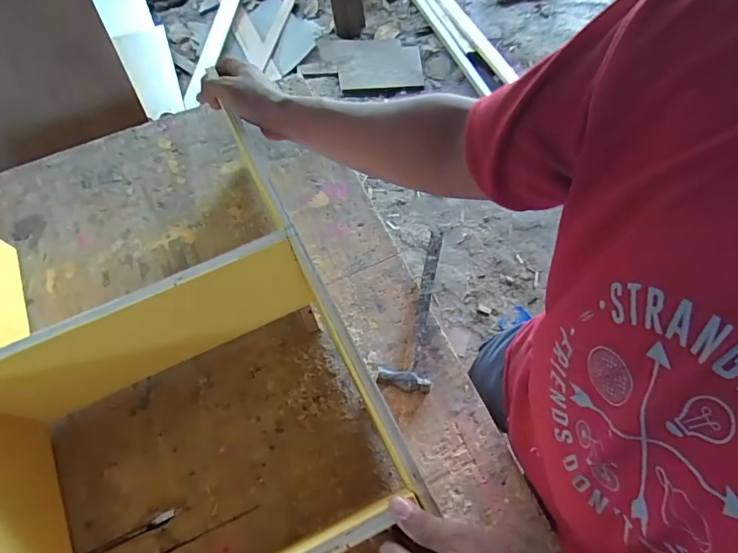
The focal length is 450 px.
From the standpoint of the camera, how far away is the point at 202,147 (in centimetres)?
82.6

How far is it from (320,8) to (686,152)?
238.5cm

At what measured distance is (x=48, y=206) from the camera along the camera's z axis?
0.779 meters

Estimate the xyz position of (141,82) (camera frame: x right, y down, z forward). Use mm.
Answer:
(-1020, -871, 2017)

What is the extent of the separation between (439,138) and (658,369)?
0.988 feet

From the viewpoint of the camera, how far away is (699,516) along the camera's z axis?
0.254 meters

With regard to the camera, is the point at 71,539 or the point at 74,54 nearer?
the point at 71,539

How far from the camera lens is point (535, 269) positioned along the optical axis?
168.5 centimetres

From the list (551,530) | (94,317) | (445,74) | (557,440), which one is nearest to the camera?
(557,440)

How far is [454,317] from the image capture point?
1.611 metres

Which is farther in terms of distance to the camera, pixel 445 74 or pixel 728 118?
pixel 445 74

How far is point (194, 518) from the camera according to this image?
1.907 feet

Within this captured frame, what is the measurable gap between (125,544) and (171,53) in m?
2.182

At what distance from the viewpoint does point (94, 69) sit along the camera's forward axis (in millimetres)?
1385

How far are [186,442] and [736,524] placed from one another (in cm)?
59.4

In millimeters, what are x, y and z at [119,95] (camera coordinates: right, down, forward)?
(-814, -590, 1466)

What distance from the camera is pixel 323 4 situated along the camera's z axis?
7.323 feet

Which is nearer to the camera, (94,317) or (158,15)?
(94,317)

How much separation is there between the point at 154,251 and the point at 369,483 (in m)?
0.493

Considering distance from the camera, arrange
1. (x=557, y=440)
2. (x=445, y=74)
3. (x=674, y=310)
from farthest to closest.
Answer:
(x=445, y=74) → (x=557, y=440) → (x=674, y=310)

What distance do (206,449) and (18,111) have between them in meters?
1.423

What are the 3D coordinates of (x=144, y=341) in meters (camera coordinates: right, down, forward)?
(-0.280, 0.081, 0.560)

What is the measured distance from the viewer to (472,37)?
209.9 cm
